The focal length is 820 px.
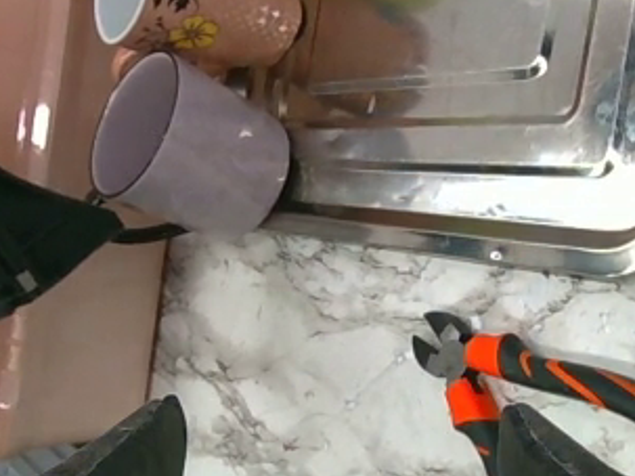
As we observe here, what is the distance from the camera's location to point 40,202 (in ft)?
1.368

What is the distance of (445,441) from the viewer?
1.258 feet

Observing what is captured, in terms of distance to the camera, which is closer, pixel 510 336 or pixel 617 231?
pixel 617 231

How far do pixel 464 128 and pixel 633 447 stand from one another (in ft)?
0.567

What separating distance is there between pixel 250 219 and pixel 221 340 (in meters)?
0.095

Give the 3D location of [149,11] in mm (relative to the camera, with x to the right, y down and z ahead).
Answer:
(-88, -118, 452)

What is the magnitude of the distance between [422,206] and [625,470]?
6.54 inches

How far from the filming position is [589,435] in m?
0.324

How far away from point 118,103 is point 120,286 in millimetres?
138

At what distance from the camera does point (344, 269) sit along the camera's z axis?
45.9cm

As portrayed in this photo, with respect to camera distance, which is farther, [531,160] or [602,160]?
[531,160]

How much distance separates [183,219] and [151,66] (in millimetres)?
88

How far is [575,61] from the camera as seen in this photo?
35.8 centimetres

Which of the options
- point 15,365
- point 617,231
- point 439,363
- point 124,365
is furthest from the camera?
point 124,365

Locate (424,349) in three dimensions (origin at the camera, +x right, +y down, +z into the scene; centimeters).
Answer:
(5.1, 5.3, 38.7)

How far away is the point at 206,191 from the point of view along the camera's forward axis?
47.3cm

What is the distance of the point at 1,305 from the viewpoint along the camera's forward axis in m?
0.404

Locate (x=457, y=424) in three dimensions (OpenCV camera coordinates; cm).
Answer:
(6.2, 8.3, 35.6)

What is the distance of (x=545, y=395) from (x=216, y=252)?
0.283 meters

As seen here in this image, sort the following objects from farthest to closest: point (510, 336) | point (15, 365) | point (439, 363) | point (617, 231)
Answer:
1. point (15, 365)
2. point (439, 363)
3. point (510, 336)
4. point (617, 231)

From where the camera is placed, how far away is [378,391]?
1.394ft

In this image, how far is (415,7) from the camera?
44.3 centimetres

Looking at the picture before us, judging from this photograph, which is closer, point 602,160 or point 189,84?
point 602,160
